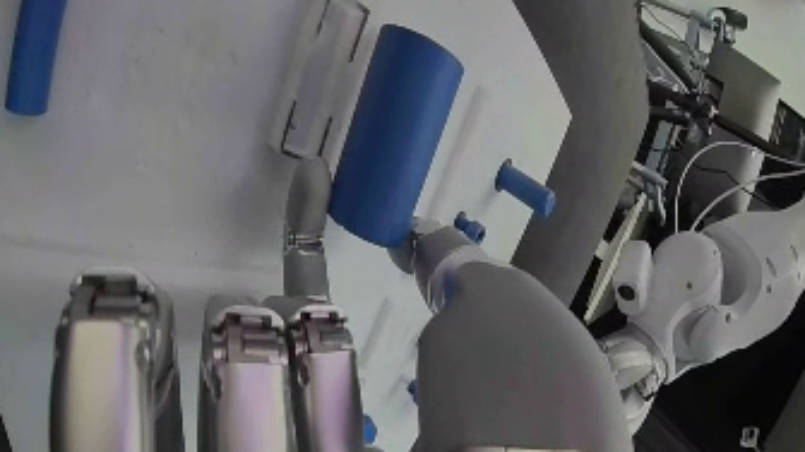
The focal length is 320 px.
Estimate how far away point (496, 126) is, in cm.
20.1
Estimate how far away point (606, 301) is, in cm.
148.0
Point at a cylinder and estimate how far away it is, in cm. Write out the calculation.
Position in the image: (395, 131)
Opposite edges: (351, 123), (436, 151)
Apparent size = √((436 - 351)² + (151 - 123)²) = 89 px
Real size ≈ 3.1 cm
Distance from the camera = focal length · real size / apparent size = 320 · 3.1 / 89 = 11.1 cm
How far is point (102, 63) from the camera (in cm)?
8.0
